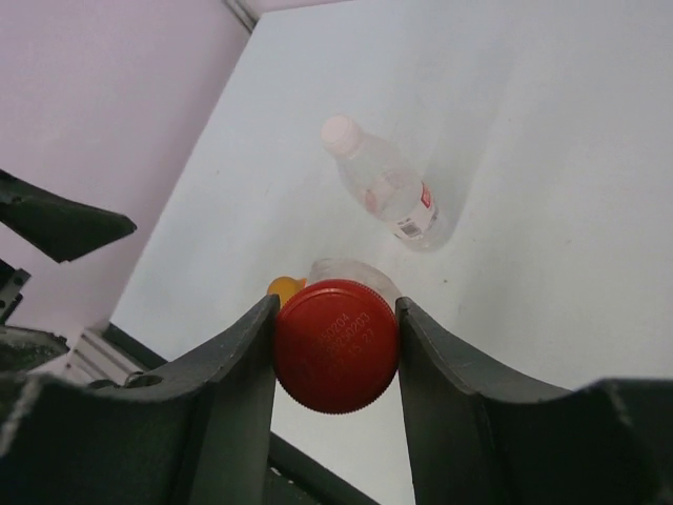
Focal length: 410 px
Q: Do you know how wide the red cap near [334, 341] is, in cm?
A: 3.6 cm
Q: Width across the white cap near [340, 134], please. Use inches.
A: 1.2 in
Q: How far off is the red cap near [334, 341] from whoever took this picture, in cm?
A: 11.8 cm
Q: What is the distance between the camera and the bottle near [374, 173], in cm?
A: 36.0 cm
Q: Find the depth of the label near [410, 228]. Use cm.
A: 44.2 cm
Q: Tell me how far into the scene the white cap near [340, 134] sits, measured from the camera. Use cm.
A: 32.2 cm
